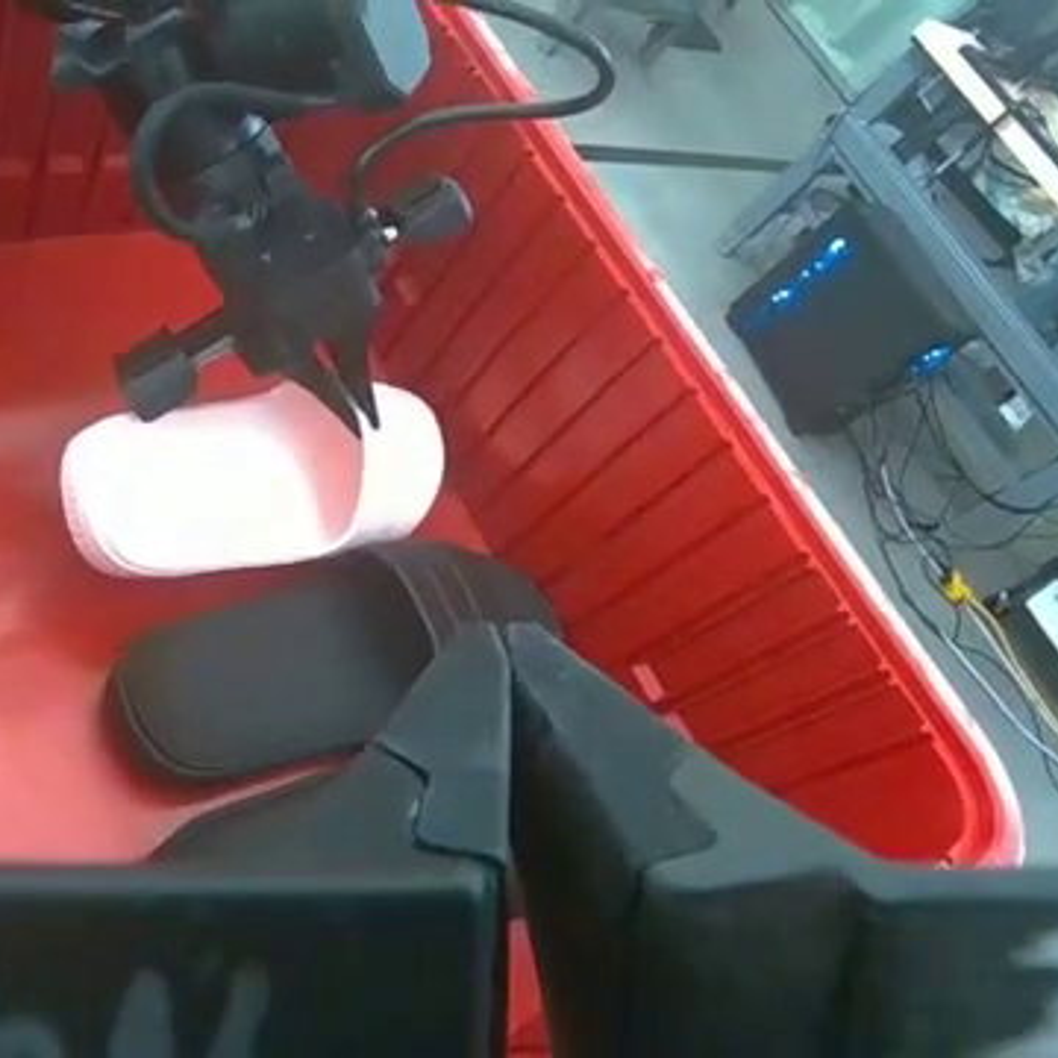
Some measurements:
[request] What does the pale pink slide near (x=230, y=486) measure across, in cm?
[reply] 8.5 cm
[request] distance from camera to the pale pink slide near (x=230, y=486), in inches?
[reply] 18.8 in
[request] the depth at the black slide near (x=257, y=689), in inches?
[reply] 18.6 in
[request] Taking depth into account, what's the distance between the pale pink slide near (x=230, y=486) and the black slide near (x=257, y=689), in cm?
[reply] 10.1 cm
